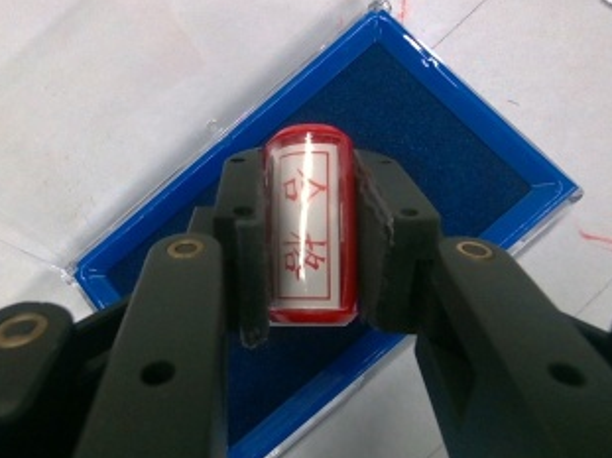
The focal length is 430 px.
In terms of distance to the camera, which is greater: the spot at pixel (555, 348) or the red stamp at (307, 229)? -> the red stamp at (307, 229)
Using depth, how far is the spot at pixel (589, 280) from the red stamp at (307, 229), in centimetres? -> 9.4 centimetres
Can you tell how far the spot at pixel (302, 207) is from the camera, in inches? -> 4.0 inches
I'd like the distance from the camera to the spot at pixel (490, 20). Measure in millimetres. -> 152 millimetres
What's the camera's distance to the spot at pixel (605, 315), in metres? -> 0.134 metres
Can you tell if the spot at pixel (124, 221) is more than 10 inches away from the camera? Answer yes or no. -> no
